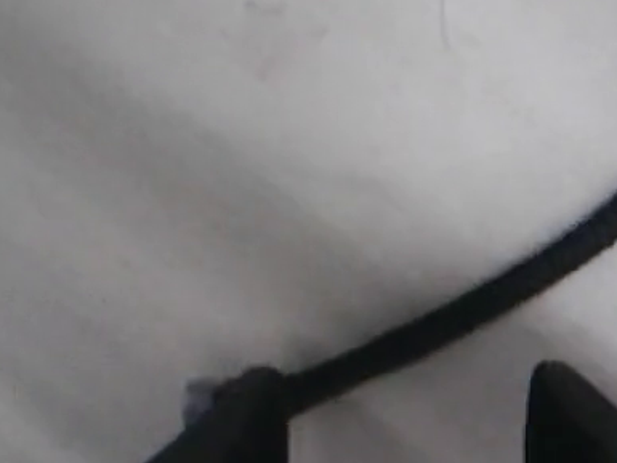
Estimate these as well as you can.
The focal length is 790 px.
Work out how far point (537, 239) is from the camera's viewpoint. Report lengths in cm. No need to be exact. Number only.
15

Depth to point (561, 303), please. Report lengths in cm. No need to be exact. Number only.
14

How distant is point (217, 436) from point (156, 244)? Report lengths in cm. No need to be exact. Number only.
8

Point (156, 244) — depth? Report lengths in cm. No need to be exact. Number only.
16

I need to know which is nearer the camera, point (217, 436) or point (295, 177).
point (217, 436)

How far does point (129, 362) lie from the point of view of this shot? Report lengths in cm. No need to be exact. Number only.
16

